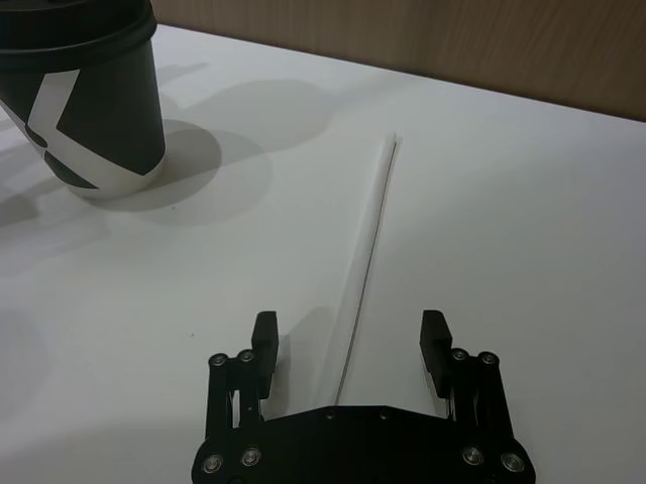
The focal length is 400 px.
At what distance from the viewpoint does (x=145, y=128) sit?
0.686ft

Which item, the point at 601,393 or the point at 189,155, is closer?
the point at 601,393

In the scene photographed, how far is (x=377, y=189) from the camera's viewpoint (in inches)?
9.81

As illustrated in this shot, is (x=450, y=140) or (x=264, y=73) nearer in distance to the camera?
(x=450, y=140)

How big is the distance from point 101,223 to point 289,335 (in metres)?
0.122

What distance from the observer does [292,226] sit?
0.223m

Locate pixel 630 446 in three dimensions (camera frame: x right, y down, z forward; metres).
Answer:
(0.123, 0.082, 0.158)

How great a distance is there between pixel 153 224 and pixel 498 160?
0.752 ft

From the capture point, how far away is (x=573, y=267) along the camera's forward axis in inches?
8.65

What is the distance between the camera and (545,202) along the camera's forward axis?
25.4cm

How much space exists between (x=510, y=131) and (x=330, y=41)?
0.169 meters

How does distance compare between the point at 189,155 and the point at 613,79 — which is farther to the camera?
the point at 613,79

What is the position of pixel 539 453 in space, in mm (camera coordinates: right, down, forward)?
(84, 82, 153)

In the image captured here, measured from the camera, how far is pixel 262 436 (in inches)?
4.16

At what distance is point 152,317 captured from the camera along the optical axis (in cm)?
18.0

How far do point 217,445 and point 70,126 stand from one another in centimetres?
15.9

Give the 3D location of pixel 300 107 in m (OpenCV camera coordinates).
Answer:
(-0.018, -0.103, 0.305)

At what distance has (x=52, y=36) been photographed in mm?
154

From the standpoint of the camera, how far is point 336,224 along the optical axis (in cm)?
22.7

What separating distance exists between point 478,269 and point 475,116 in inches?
6.18

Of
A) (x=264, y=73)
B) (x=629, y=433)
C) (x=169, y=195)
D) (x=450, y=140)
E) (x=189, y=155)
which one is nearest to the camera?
(x=629, y=433)

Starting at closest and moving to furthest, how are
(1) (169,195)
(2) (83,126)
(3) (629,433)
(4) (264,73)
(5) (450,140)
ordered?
(3) (629,433) → (2) (83,126) → (1) (169,195) → (5) (450,140) → (4) (264,73)

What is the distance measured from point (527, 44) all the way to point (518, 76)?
2.6 cm
